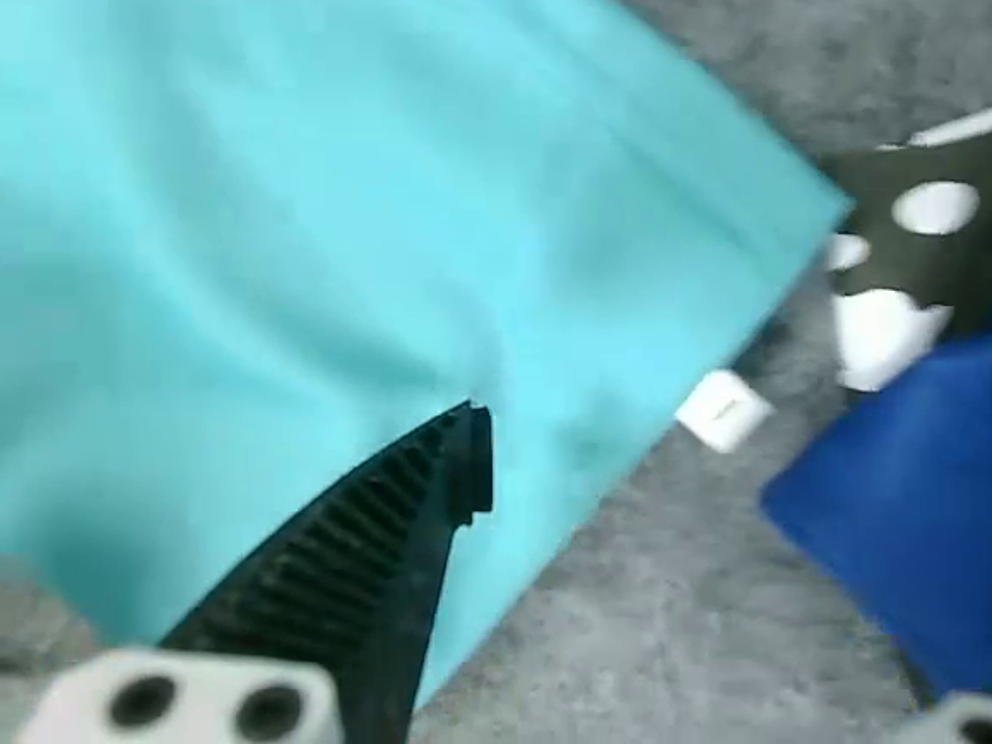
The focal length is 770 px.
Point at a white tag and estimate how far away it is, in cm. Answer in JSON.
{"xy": [724, 409], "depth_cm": 17.0}
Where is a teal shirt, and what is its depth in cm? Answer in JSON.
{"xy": [305, 197], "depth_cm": 16.1}
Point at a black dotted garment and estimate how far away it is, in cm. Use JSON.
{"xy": [962, 207], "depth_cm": 13.5}
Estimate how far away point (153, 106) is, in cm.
15.6
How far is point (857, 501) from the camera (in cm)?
13.8
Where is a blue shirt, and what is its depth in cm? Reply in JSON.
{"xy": [955, 503], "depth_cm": 13.0}
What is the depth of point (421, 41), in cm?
14.8
